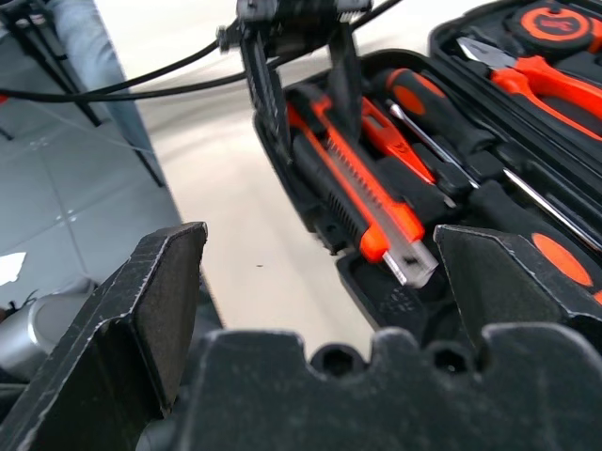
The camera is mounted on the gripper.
### is the spot at x=526, y=27 more distant from the lens than the spot at x=500, y=163
yes

### Compute the depth of the spot at x=255, y=101 in camera coordinates. [centimetres] Number only.
22.6

### Less than 10 centimetres between the lens and the spot at x=308, y=233?
no

### Guess how far the spot at x=254, y=49 is from the lens. [centimetres] Number only.
21.2

### Is the spot at x=227, y=173 more in the foreground than the spot at x=390, y=163?
no

### Measure the straight-line distance from the spot at x=526, y=27 to the spot at x=227, y=173. [centimetres] Number only.
24.7

